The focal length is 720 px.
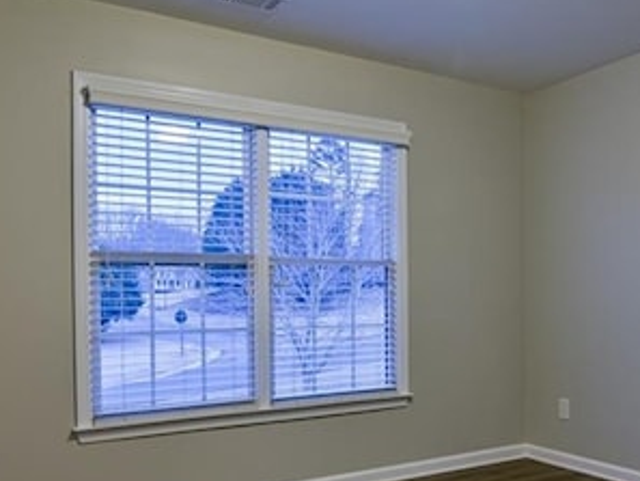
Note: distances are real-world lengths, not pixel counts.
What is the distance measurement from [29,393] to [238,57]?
73.6 inches

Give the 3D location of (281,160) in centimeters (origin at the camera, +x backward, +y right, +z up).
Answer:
(-390, -18, 41)

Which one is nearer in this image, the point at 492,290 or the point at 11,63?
the point at 11,63

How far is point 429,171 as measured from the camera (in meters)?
4.32

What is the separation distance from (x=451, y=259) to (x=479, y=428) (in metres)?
1.08

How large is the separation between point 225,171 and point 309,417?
1.35 metres

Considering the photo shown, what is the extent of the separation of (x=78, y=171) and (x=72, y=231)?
0.27 metres

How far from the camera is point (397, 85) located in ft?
14.0

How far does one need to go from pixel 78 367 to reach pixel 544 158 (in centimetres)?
295

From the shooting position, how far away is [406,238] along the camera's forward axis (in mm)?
4194

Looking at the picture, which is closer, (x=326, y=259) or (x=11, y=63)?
(x=11, y=63)

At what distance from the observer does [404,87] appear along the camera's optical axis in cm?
428

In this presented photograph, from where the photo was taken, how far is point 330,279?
4.01 metres

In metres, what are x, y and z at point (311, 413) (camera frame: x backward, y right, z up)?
(-3.84, -0.04, -0.93)

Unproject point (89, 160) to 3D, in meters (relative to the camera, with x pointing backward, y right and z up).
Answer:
(-3.47, -1.01, 0.34)

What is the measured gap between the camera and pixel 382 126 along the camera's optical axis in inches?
164

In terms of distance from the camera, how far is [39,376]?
3307mm

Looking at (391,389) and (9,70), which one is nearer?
(9,70)

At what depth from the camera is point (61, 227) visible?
3398 millimetres

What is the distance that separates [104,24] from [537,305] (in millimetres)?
2880

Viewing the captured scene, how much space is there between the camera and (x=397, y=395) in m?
4.09
